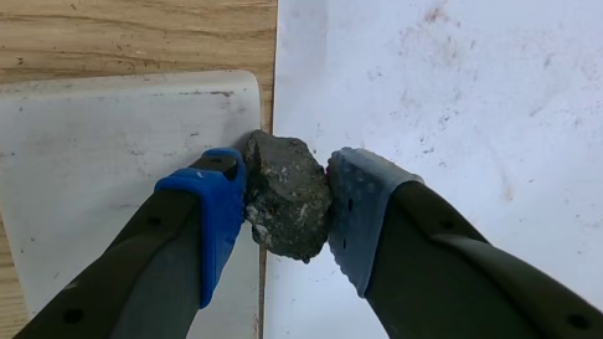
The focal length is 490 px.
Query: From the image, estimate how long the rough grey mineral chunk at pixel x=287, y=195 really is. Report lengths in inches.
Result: I make the rough grey mineral chunk at pixel x=287, y=195 about 1.3 inches.
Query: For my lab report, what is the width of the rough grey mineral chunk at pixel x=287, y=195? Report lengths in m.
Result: 0.023 metres
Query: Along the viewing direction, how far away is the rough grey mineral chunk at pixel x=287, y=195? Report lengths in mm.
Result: It's about 129 millimetres away.
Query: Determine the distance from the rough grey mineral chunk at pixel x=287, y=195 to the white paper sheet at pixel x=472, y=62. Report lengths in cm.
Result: Straight line: 6.5 centimetres.
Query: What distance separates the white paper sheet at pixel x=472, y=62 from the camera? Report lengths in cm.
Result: Depth: 13.6 centimetres.
